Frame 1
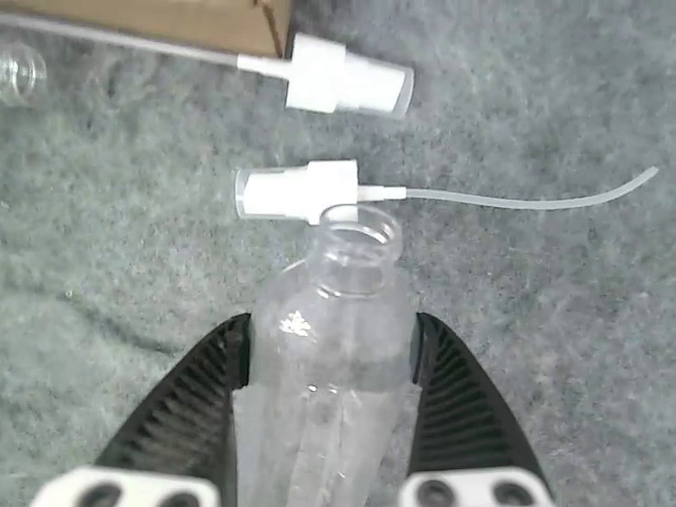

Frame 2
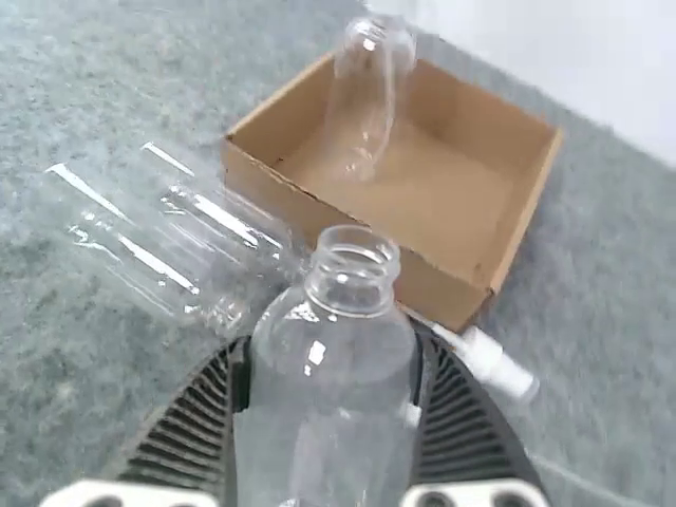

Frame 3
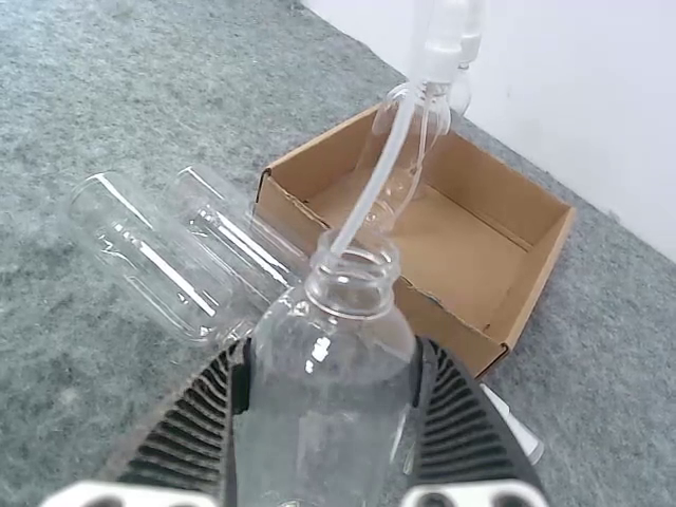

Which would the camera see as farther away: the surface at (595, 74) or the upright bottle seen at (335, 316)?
surface at (595, 74)
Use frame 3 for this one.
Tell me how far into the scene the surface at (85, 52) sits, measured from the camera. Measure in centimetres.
35.8
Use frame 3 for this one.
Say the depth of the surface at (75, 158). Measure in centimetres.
29.0
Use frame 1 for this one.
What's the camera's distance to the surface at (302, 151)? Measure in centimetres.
18.3
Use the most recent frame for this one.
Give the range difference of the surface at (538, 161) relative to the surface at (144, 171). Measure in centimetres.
15.6
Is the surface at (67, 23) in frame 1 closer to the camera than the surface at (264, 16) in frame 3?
Yes
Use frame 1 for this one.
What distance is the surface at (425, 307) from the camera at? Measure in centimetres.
19.4
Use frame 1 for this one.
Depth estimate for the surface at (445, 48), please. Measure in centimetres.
18.3
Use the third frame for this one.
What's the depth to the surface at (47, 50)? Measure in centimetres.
34.7
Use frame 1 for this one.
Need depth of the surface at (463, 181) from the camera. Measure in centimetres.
18.8
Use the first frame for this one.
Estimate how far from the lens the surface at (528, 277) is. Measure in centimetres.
19.3
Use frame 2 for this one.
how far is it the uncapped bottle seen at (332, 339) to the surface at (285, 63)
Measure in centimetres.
31.4
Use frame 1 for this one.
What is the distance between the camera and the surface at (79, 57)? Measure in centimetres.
17.5
